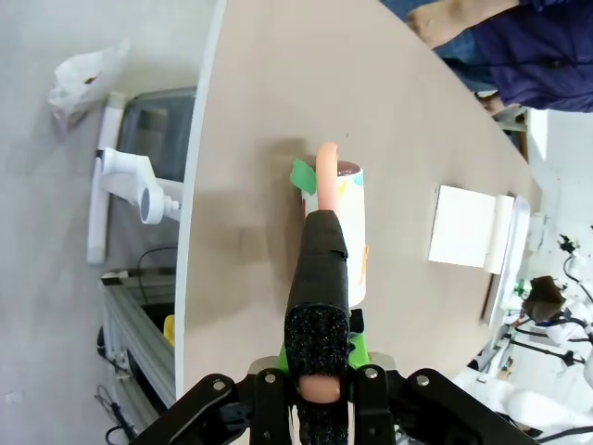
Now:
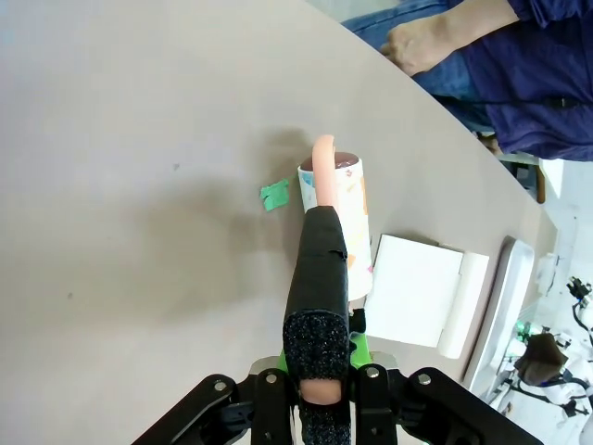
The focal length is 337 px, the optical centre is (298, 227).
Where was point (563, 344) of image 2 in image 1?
[561, 288]
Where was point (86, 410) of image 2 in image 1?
[277, 331]
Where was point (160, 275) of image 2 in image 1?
hidden
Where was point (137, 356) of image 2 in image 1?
hidden
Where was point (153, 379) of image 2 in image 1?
hidden
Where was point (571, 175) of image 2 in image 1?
[552, 139]
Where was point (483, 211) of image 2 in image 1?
[493, 170]
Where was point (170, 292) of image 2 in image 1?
hidden
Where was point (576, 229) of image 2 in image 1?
[560, 190]
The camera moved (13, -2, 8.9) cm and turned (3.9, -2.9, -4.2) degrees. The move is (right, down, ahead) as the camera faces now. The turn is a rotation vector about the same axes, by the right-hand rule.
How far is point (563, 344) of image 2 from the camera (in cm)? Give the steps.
Same point in image 1: (561, 288)
Lens distortion: too large to triangulate
Depth by eye ≈ 76.8 cm
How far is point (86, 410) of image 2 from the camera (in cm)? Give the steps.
Same point in image 1: (277, 331)
Lens distortion: too large to triangulate
Depth by eye ≈ 16.7 cm
